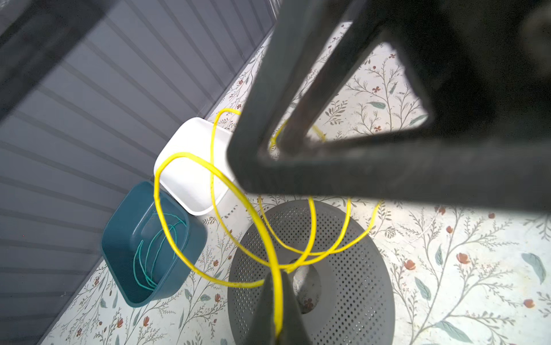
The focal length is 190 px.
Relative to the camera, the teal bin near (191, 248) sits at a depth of 35.0 cm.
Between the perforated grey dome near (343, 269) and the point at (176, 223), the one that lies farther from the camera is the point at (176, 223).
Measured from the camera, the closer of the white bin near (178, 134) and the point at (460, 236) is the point at (460, 236).
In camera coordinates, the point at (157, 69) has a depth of 47.2 cm.
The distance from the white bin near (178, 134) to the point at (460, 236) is 55.5 cm.
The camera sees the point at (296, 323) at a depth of 6.5 cm.
